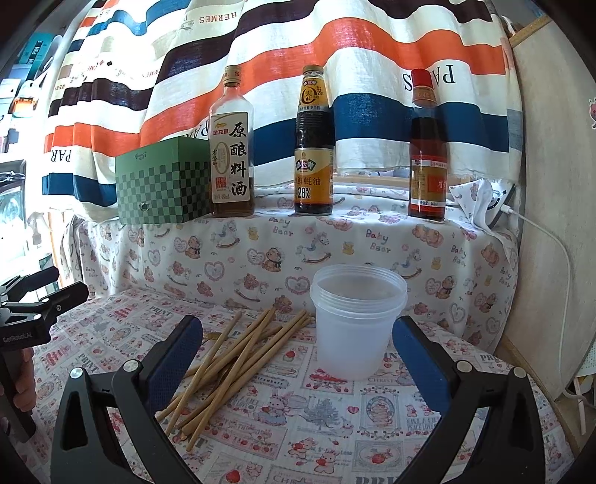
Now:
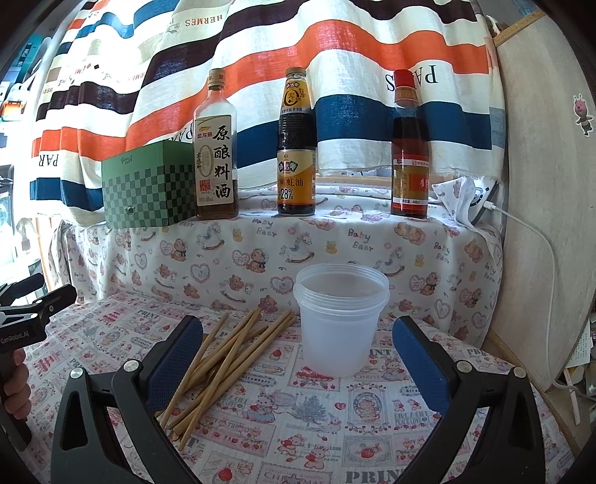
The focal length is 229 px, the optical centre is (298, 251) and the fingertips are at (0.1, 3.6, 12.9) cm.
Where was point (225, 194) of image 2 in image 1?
[242, 191]
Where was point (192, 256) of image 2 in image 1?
[206, 254]
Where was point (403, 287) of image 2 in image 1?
[420, 290]
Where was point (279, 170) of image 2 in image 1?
[296, 168]
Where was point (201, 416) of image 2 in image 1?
[211, 416]
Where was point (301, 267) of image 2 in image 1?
[317, 268]
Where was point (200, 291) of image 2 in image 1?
[214, 289]
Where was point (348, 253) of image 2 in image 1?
[365, 254]
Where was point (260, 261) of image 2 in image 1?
[276, 260]
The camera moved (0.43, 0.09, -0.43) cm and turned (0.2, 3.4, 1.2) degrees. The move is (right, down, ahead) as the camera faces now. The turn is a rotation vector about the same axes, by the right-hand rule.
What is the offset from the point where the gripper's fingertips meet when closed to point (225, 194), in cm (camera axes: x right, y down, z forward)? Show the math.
Same point in image 1: (242, 191)
Lens distortion: small
Corrected for the turn = (242, 191) rotated by (-0.2, -3.4, -1.2) degrees = (226, 192)
Shift in y = 192 − 194 = -2 px, too small to triangulate
Estimated depth ≈ 32.5 cm
Right of the camera ≈ -10.9 cm
Down from the camera ≈ -8.6 cm
Offset = (right, down, depth) − fingertips = (-10.9, -8.6, 32.5) − (0.1, 3.6, 12.9) = (-11.0, -12.2, 19.6) cm
Is that point where the fingertips would close? no
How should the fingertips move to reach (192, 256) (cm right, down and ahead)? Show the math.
Same point in image 1: (206, 254)
Lens distortion: small
Corrected for the turn = (206, 254) rotated by (-0.2, -3.4, -1.2) degrees = (190, 257)
Shift in x = 190 − 192 = -2 px, too small to triangulate
Estimated depth ≈ 33.4 cm
Right of the camera ≈ -16.7 cm
Down from the camera ≈ 0.9 cm
Offset = (right, down, depth) − fingertips = (-16.7, 0.9, 33.4) − (0.1, 3.6, 12.9) = (-16.8, -2.7, 20.5) cm
Is that point where the fingertips would close? no
